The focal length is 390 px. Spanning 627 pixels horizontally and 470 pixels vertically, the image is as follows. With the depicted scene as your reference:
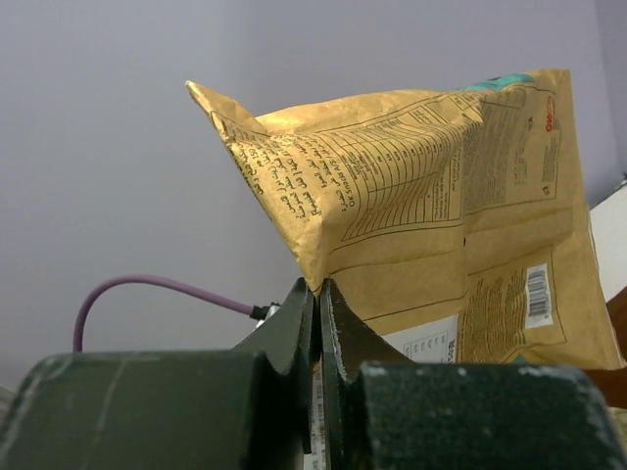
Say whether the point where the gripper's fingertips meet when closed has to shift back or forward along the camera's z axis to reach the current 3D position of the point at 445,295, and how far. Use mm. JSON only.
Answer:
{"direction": "forward", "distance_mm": 33}

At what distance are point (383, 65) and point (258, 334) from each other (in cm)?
50.4

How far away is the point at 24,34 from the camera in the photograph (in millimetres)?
405

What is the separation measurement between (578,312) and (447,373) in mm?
247

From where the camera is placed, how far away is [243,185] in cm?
53.3

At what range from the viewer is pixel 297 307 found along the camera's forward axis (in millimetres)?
108

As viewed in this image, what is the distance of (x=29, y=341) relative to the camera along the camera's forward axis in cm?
54.6

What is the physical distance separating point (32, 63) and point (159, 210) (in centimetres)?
20.7

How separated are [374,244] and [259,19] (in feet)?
1.331

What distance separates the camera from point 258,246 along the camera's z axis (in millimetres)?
580

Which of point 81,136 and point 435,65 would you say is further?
point 435,65

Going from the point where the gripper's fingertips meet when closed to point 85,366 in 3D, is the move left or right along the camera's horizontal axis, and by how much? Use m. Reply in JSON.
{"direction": "left", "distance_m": 0.019}

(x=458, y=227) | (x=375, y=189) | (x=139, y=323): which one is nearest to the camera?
(x=375, y=189)

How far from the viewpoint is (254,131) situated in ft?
0.459

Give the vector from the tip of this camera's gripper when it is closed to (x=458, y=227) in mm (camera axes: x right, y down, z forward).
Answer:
(65, -24, 30)

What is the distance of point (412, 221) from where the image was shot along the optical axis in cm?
16.6

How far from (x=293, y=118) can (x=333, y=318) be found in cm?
8.9

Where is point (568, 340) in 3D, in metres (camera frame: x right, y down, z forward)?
(0.150, 0.060, 0.231)

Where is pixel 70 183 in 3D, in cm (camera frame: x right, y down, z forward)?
(-31.3, -7.2, 47.4)

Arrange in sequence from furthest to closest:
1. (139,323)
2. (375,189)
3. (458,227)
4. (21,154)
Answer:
1. (139,323)
2. (21,154)
3. (458,227)
4. (375,189)

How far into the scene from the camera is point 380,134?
154mm

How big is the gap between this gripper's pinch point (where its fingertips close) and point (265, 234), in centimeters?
43.4

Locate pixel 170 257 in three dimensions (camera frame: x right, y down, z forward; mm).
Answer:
(-215, 23, 550)

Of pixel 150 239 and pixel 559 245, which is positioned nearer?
pixel 559 245

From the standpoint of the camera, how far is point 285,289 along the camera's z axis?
629mm

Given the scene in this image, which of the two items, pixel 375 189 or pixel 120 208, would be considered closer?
pixel 375 189
